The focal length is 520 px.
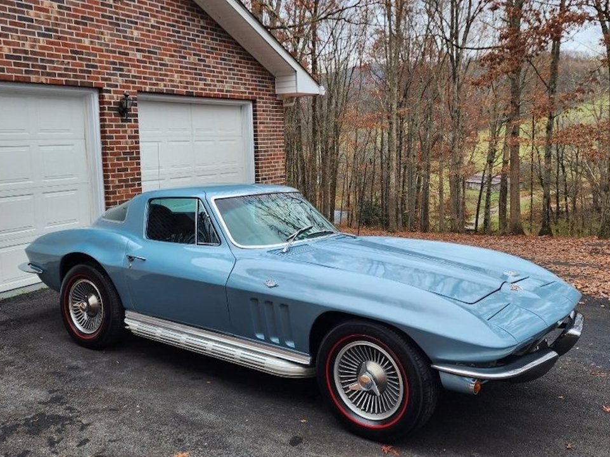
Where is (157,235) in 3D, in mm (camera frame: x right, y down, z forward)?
(-1261, 57, 4482)

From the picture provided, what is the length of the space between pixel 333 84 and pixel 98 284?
23161 millimetres

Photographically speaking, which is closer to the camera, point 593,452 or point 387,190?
point 593,452

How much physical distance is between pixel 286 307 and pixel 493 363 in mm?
1305

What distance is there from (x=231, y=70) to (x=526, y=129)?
18.5m

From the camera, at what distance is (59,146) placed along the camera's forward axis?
24.2 ft

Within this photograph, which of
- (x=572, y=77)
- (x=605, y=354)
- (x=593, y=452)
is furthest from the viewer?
(x=572, y=77)

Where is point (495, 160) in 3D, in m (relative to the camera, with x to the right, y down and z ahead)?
(10.71, -3.82, 29.38)

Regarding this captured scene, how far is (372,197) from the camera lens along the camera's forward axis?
3345 centimetres

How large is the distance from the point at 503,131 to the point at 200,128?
2217cm

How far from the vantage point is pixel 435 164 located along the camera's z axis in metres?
29.8

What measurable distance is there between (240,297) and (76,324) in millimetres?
2109

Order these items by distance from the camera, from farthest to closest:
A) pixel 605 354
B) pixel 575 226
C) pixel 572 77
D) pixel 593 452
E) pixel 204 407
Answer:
pixel 575 226
pixel 572 77
pixel 605 354
pixel 204 407
pixel 593 452

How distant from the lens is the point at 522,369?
9.39ft

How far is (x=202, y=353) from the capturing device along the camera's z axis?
3921mm

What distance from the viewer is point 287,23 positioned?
65.7 feet

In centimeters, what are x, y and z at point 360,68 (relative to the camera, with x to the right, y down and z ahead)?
(281, -818, 2666)

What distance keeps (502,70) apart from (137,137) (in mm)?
11936

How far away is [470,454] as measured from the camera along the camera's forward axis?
2.98 metres

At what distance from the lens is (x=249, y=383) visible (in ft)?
13.3

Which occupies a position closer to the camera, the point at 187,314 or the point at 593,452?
the point at 593,452

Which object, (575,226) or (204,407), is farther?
(575,226)

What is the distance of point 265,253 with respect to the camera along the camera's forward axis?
12.6 feet
